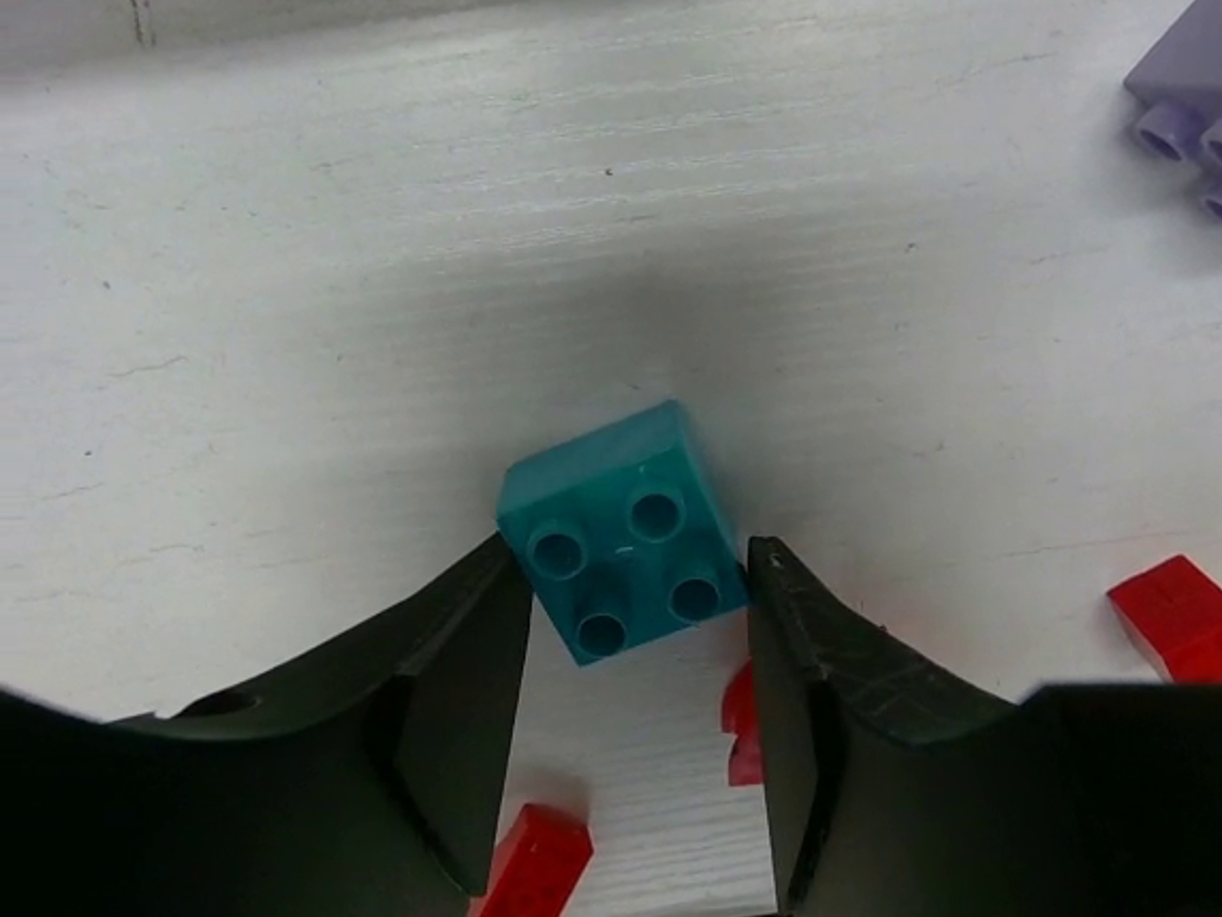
How far is the light blue lego at column 614, row 526 from where the picture was taken? Answer: 0.13 metres.
From this vantage point, how far off is the red lego at column 1180, row 616? Answer: 0.15 metres.
the light blue lego at column 614, row 526 broader than 0.02 metres
Return a boolean. Answer: True
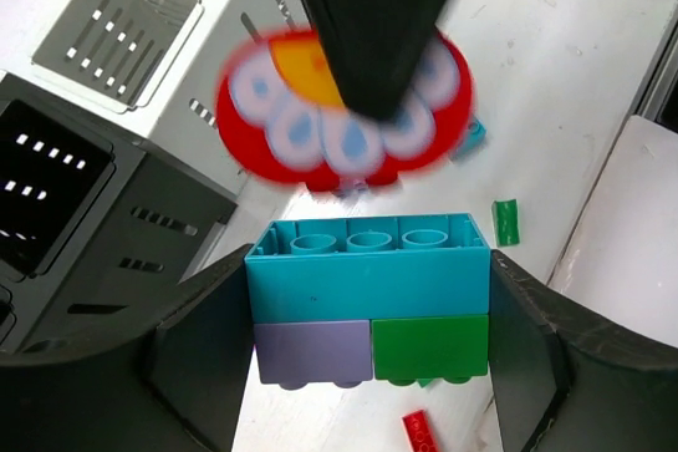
How far is the light blue lego at column 396, row 267 from where the picture was taken? Answer: 0.13 metres.
From this vantage point, how far off is the lilac brick at column 300, row 354? Answer: 0.13 metres.
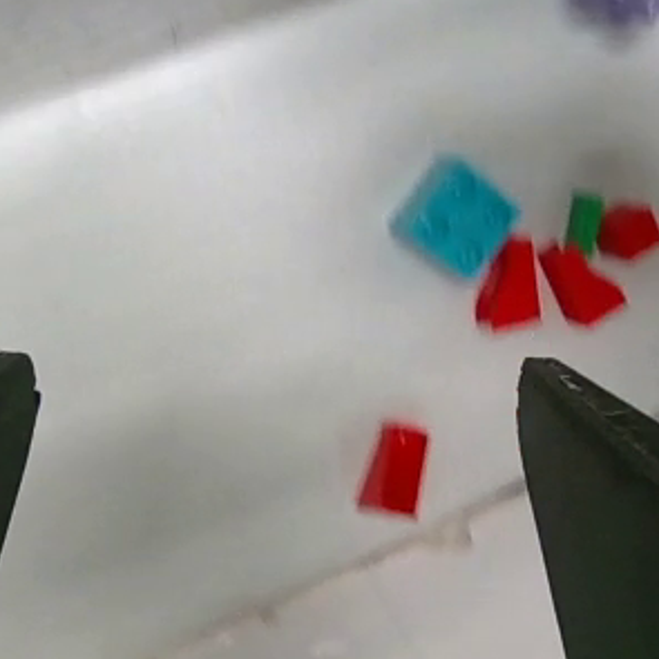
How far is the green brick at column 584, row 213 from where the picture was taken? Answer: 0.32 metres.
From this vantage point, how far off is the light blue lego at column 456, row 217? Answer: 0.30 metres.
